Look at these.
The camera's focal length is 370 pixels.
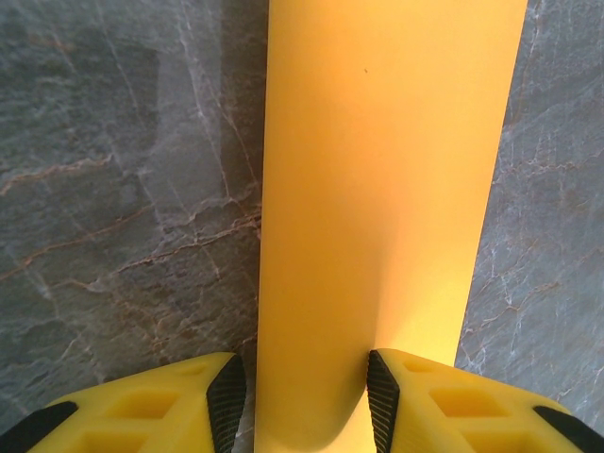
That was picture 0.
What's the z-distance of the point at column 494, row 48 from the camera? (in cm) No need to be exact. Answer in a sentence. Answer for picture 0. The distance from the camera to the point at column 494, row 48 is 10 cm.
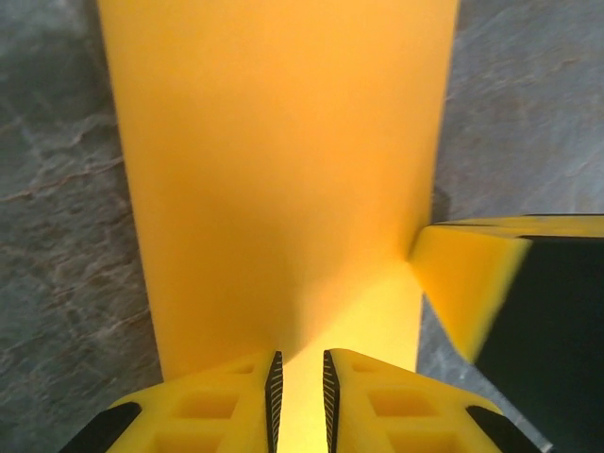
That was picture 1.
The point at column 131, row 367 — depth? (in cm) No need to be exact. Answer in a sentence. The range from the camera to the point at column 131, row 367 is 8 cm.
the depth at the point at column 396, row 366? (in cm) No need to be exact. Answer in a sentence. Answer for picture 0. The range from the camera to the point at column 396, row 366 is 8 cm.
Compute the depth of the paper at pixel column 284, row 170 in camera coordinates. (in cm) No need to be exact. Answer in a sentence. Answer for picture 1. The depth of the paper at pixel column 284, row 170 is 8 cm.
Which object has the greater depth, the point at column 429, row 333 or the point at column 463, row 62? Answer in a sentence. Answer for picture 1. Between the point at column 463, row 62 and the point at column 429, row 333, the one that lies farther from the camera is the point at column 429, row 333.
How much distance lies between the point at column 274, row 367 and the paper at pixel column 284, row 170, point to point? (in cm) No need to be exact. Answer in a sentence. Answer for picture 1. The straight-line distance between the point at column 274, row 367 and the paper at pixel column 284, row 170 is 4 cm.
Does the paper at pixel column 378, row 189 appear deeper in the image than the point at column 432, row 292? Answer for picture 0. no
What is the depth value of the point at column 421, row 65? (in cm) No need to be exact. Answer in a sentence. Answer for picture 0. The estimated depth of the point at column 421, row 65 from the camera is 8 cm.
